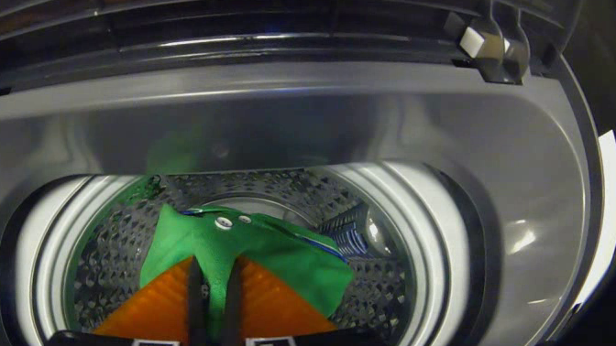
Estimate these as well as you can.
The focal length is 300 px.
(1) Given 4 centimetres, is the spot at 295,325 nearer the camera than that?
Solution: no
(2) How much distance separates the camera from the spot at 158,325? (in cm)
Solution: Its depth is about 8 centimetres.
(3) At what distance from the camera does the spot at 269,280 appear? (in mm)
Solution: Estimated at 121 millimetres.
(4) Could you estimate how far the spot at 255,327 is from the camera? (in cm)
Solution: 9 centimetres or so.
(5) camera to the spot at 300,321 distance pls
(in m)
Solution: 0.09 metres.
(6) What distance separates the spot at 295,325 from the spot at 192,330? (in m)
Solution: Straight line: 0.03 metres.
